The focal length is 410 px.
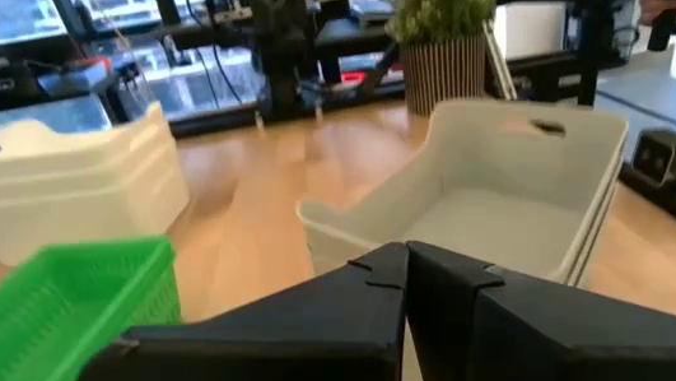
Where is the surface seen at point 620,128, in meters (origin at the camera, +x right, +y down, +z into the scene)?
(0.218, -0.048, 0.300)

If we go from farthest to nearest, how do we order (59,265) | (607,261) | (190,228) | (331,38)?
(331,38), (190,228), (59,265), (607,261)

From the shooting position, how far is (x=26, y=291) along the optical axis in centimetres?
33.2

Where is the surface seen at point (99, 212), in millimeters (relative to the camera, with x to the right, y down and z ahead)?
(-243, 22, 437)

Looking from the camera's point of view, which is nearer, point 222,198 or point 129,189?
point 129,189

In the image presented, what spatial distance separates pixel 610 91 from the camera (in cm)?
269.1

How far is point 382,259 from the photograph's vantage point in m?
0.077

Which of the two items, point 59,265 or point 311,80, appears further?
point 311,80

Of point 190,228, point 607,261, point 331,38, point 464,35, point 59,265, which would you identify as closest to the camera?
point 607,261

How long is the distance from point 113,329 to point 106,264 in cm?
11.3

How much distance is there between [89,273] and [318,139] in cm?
35.9

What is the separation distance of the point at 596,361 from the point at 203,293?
0.359 m

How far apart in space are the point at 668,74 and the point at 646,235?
333.9 centimetres

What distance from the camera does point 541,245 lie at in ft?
1.054

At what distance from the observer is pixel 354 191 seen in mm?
463

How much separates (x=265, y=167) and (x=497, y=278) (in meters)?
0.531

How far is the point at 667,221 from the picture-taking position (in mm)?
331

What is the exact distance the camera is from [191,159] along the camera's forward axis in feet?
2.179

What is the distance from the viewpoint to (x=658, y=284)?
10.62 inches

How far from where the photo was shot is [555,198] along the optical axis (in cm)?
35.8

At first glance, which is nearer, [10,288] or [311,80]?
[10,288]

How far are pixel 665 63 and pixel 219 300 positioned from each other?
151.74 inches

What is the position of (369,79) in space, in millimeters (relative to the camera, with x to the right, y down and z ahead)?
(56, -193, 716)
